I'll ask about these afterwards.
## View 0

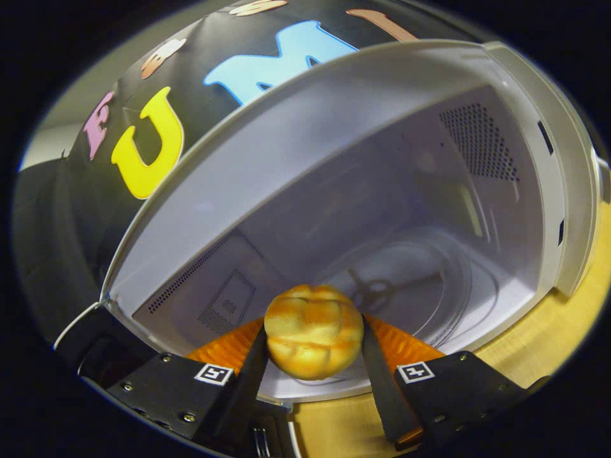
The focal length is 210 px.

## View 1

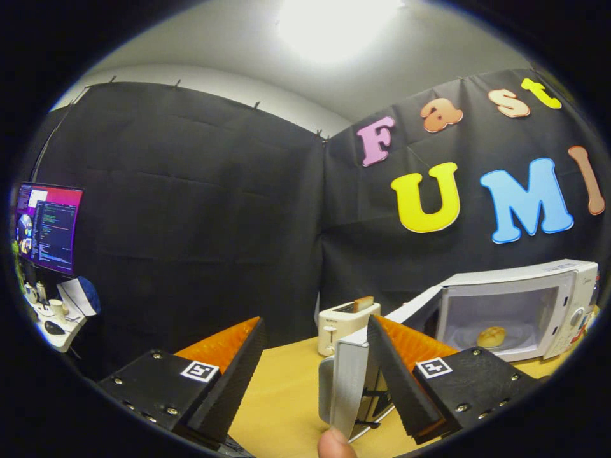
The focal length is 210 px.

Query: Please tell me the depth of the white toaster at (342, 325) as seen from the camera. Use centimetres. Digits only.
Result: 43.1
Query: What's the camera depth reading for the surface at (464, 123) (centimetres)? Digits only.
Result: 60.5
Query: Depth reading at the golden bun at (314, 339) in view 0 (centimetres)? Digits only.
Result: 9.8
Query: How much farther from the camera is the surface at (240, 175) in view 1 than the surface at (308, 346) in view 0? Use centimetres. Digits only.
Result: 85.9
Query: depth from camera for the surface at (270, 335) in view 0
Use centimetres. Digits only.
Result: 10.6
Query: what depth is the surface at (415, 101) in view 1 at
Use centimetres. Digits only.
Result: 84.2
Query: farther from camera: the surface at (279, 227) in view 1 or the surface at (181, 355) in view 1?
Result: surface at (279, 227) in view 1
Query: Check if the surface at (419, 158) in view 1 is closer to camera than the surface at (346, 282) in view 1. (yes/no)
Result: Yes.
